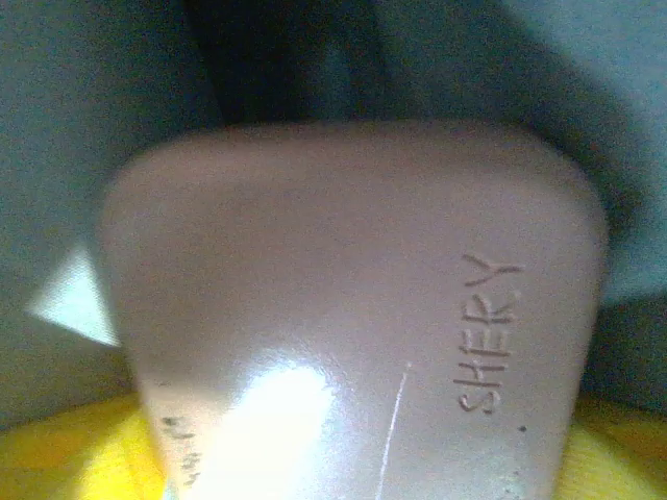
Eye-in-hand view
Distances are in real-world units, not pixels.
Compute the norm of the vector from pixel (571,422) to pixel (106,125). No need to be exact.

~10 cm

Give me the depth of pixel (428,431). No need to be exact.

~6 cm

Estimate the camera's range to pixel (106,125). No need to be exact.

~8 cm

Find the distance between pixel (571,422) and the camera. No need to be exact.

~7 cm

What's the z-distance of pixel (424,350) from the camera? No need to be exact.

~6 cm

